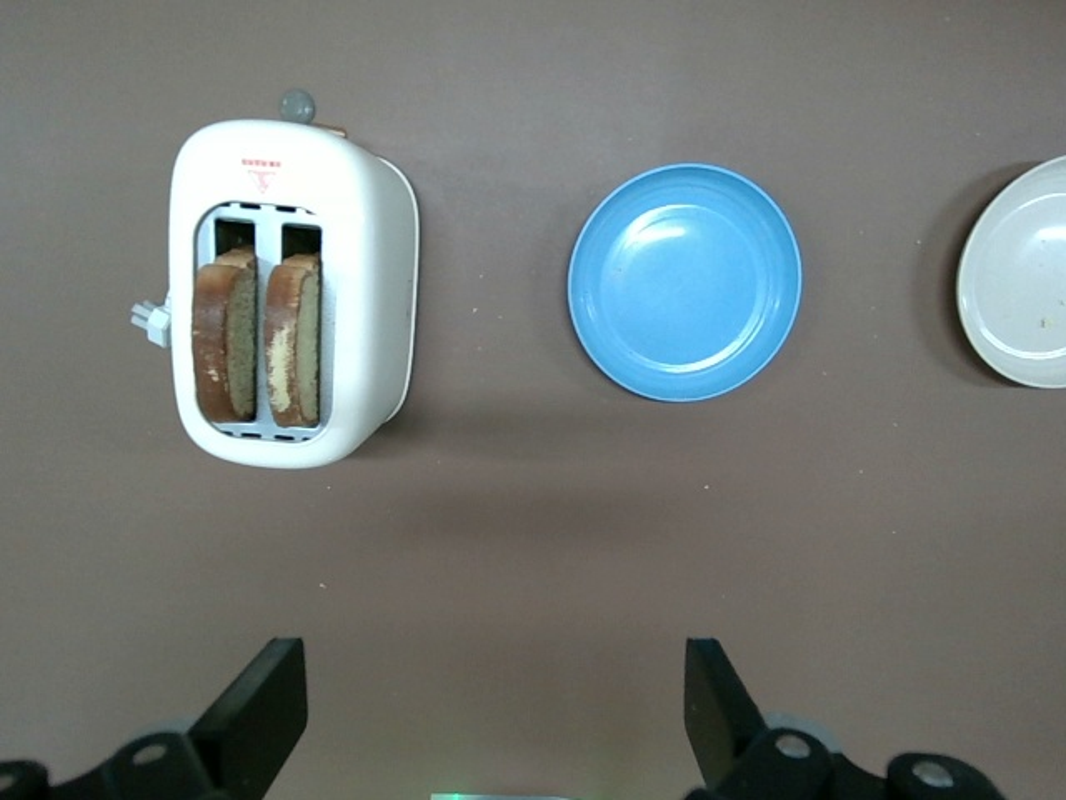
the blue plate at pixel (687, 275) span across = 0.196 meters
the tan bread slice at pixel (224, 295) vs the blue plate at pixel (687, 275) nearer = the tan bread slice
